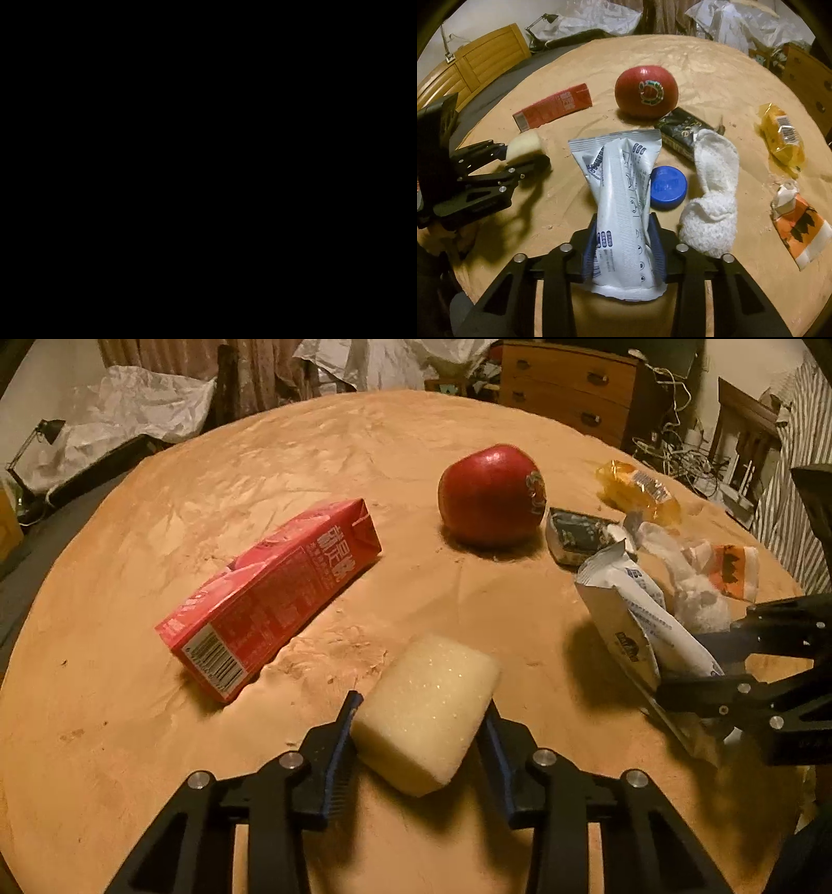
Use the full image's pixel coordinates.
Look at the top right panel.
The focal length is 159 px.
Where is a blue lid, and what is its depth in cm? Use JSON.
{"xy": [668, 191], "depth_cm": 12.1}
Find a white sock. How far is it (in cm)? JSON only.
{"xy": [712, 192], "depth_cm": 9.3}
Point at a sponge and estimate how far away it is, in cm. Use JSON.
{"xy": [525, 147], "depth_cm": 13.3}
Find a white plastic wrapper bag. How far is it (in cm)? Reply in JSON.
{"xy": [622, 192], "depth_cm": 8.6}
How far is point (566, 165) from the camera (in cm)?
16.3
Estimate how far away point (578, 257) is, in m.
0.067
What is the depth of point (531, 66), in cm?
67.5
